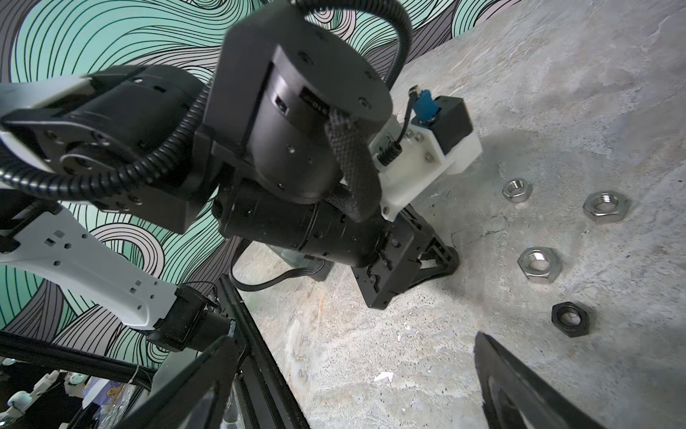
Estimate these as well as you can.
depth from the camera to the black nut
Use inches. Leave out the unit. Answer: 6.4
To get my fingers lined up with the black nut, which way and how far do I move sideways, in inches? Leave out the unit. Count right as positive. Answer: 5.9
